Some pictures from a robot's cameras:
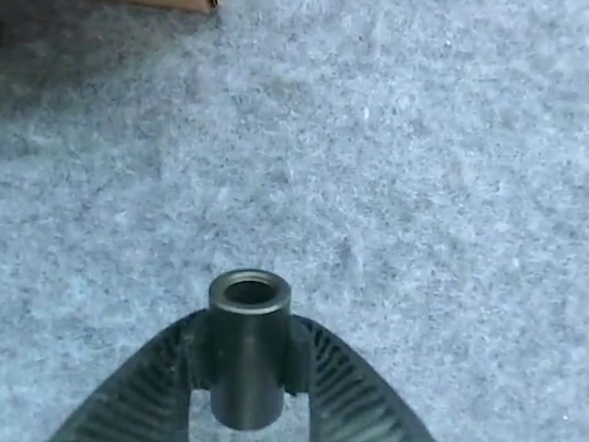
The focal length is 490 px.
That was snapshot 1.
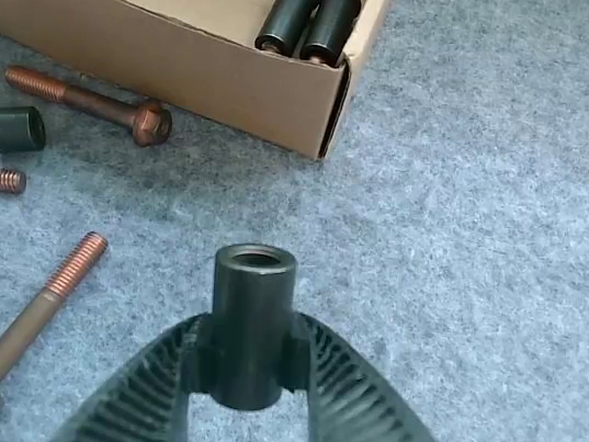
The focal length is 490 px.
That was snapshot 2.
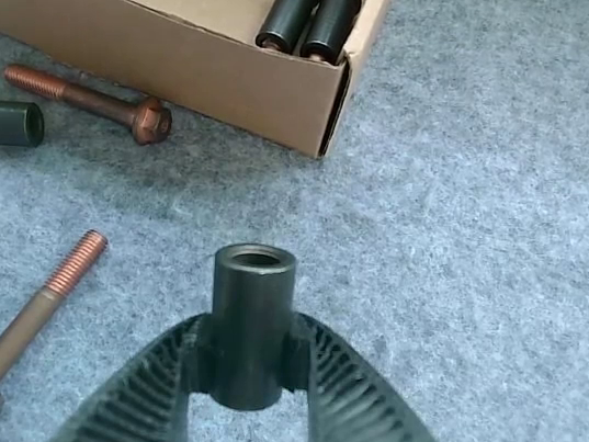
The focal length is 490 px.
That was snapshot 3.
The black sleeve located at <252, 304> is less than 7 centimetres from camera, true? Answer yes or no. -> No
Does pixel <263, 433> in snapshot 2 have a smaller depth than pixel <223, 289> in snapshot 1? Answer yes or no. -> No
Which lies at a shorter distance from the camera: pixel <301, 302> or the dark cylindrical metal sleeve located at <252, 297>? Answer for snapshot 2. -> dark cylindrical metal sleeve located at <252, 297>
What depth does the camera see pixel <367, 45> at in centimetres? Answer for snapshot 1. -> 16.1
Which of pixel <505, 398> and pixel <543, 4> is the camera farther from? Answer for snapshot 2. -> pixel <543, 4>
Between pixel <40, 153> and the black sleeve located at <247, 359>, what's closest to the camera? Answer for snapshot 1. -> black sleeve located at <247, 359>
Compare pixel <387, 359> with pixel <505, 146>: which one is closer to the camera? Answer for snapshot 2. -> pixel <387, 359>
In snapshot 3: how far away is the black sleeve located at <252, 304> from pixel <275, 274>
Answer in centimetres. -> 0.8
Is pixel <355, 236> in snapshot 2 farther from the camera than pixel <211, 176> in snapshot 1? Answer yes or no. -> Yes
